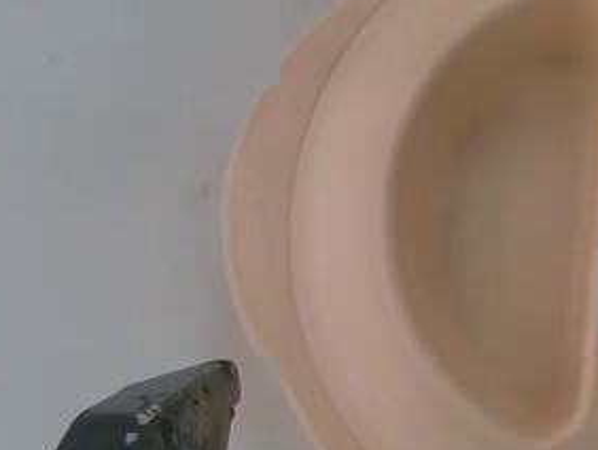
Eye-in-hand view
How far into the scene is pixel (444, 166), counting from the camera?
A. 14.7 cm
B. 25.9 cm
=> A.
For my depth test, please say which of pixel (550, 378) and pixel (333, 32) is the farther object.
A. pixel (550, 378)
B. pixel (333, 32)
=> B.
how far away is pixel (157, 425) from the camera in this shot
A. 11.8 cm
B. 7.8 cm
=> B.
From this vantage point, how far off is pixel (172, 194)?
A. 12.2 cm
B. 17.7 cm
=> B.
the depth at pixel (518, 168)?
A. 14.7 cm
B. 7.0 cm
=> A.
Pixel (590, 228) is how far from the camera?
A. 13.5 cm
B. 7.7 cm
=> A.
